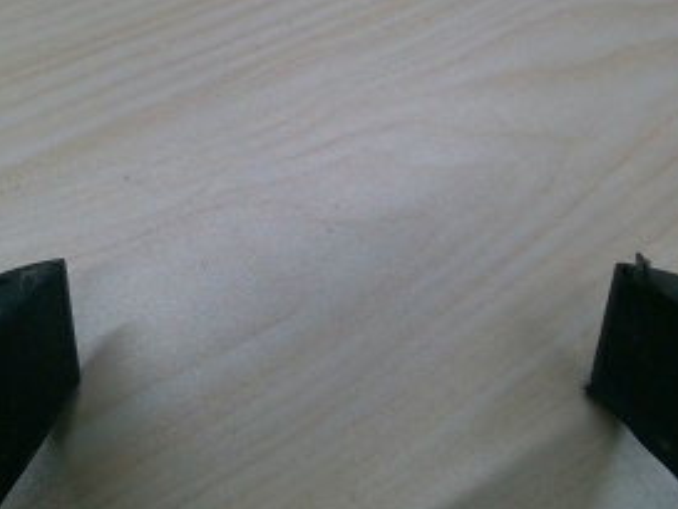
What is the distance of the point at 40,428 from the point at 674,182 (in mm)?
131

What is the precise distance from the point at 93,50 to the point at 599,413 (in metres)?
0.136

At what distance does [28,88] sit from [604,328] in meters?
0.131

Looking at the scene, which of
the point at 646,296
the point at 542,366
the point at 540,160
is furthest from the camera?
the point at 540,160

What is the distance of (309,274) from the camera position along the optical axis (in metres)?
0.107

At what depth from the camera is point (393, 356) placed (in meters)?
0.101

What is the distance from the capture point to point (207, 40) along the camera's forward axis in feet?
0.434

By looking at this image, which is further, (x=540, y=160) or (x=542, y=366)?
(x=540, y=160)

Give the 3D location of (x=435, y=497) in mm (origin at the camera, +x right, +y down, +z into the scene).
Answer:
(16, 40, 91)

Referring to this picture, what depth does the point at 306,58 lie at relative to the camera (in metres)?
0.132

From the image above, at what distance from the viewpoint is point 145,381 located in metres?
0.095

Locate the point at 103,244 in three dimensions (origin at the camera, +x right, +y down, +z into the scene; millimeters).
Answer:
(-48, -2, 106)

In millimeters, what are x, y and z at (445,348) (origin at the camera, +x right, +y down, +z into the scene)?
(19, 17, 102)

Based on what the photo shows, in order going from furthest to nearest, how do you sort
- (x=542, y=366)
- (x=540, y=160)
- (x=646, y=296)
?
(x=540, y=160) > (x=542, y=366) > (x=646, y=296)

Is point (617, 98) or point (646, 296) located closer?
point (646, 296)

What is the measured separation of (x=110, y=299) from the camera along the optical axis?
0.101 meters

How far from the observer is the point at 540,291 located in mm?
109

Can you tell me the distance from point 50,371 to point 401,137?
0.085 metres

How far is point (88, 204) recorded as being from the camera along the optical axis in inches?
4.31

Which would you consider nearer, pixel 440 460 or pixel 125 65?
pixel 440 460

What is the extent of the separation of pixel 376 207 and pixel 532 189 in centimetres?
3.4

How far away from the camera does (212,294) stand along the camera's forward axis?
0.103m

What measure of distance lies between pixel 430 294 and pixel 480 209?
0.074 feet
